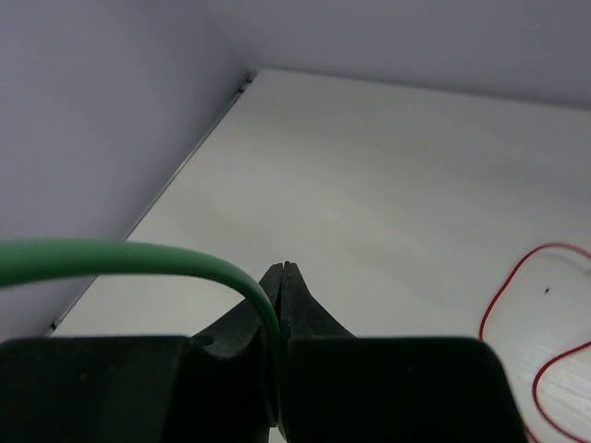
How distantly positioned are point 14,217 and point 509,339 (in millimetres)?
732

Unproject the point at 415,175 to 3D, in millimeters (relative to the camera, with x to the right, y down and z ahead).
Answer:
(154, -63, 476)

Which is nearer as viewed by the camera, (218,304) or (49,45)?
(218,304)

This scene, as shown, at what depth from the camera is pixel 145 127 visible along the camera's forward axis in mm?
704

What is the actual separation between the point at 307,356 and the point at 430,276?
403 mm

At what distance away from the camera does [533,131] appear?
17.03 inches

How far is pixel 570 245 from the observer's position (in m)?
0.36

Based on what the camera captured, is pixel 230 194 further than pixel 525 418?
Yes

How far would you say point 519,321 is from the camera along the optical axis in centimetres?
34.6

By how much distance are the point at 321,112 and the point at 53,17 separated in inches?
17.19

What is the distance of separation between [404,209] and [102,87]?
0.55 metres

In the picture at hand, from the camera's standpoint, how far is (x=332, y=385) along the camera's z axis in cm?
3.1

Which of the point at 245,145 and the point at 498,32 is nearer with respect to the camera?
the point at 498,32

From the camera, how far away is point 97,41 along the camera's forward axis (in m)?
0.60

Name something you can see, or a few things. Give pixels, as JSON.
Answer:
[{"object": "pale green cable", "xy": [138, 260]}]

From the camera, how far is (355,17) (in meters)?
0.53

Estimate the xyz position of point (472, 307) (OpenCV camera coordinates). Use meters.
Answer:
(0.178, 0.085, 0.370)

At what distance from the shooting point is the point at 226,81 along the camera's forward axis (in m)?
0.79
